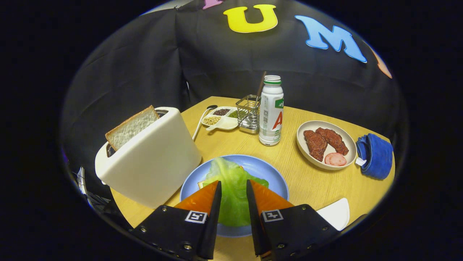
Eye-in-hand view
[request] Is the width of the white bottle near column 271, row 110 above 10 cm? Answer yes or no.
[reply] no
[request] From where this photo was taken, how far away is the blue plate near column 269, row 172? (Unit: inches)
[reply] Looks like 8.8 in.
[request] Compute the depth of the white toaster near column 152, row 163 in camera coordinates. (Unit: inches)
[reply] Around 6.3 in.
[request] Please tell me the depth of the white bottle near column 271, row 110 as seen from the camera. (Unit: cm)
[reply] Looks like 24.7 cm.
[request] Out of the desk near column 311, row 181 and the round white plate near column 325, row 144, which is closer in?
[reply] The desk is closer.
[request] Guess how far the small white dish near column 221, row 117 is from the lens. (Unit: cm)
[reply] I'd say 44.8 cm.
